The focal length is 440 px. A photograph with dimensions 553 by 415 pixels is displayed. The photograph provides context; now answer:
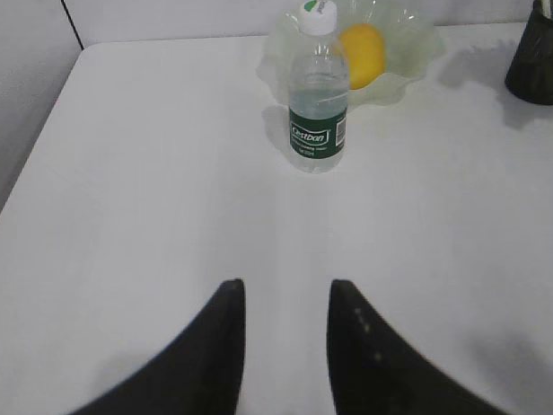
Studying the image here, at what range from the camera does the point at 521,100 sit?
0.533 meters

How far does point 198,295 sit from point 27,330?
5.63 inches

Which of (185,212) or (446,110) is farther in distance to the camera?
(446,110)

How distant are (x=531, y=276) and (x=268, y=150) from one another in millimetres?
283

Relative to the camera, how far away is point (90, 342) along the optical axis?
0.365 m

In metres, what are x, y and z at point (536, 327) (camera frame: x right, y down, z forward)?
(0.206, 0.095, 0.357)

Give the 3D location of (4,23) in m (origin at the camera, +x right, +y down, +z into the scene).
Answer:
(-0.329, -0.222, 0.530)

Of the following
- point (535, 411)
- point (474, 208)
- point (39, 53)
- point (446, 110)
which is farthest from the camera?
point (39, 53)

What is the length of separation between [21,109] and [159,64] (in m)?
0.188

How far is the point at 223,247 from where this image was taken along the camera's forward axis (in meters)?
0.419

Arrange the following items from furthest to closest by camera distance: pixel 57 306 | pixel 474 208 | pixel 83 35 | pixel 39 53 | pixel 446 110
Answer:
pixel 83 35 > pixel 39 53 > pixel 446 110 > pixel 474 208 > pixel 57 306

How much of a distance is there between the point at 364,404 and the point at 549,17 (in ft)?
1.798

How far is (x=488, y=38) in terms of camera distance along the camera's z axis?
0.622m

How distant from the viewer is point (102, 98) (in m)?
0.575

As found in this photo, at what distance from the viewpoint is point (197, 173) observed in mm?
481

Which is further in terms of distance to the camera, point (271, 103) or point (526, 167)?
point (271, 103)

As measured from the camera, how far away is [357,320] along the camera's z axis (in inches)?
3.71

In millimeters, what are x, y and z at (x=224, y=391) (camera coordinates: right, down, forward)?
(-10, 36, 89)

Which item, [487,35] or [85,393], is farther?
[487,35]

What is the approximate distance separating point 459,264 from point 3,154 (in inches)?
21.40

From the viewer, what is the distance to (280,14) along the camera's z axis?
0.633m

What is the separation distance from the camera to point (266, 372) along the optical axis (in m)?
0.344

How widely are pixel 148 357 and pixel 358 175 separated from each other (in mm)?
268
